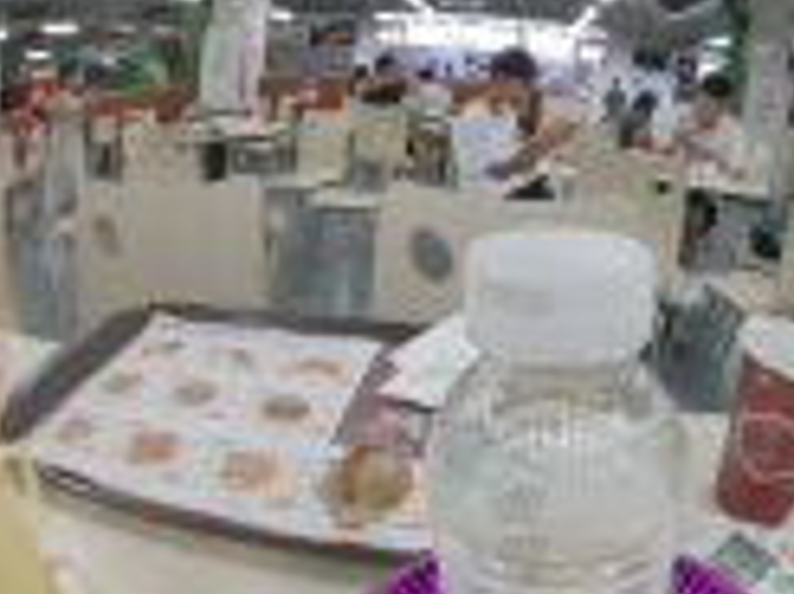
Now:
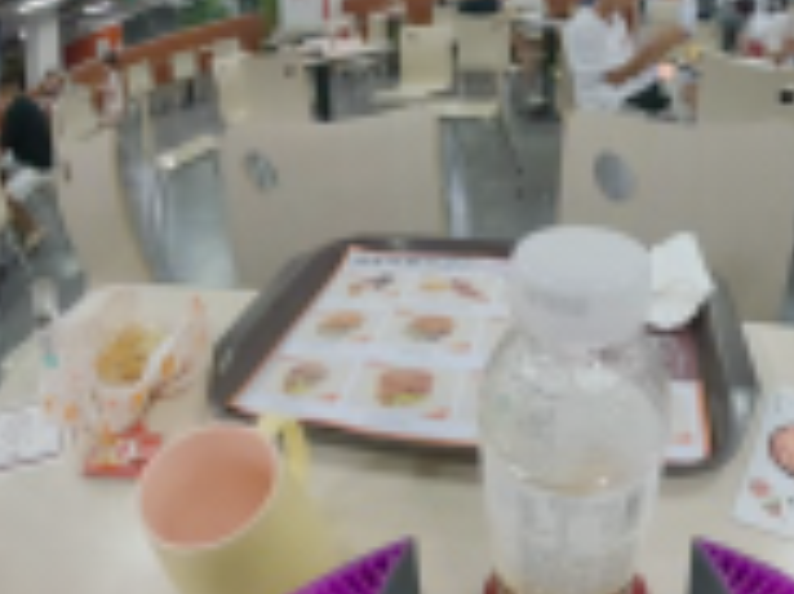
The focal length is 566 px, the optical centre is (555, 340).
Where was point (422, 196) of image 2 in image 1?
[246, 268]
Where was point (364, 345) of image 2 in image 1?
[133, 404]
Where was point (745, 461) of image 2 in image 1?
hidden
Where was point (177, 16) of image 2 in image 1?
[107, 78]
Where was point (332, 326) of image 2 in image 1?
[115, 384]
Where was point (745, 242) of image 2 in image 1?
hidden
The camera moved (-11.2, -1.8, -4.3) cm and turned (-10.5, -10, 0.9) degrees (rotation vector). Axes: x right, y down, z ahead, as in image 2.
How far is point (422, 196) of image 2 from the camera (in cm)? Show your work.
Match in image 1: (246, 268)
Lens distortion: too large to triangulate
Estimated depth ≈ 74.2 cm
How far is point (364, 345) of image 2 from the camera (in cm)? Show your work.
Match in image 1: (133, 404)
Lens distortion: too large to triangulate
Estimated depth ≈ 45.8 cm
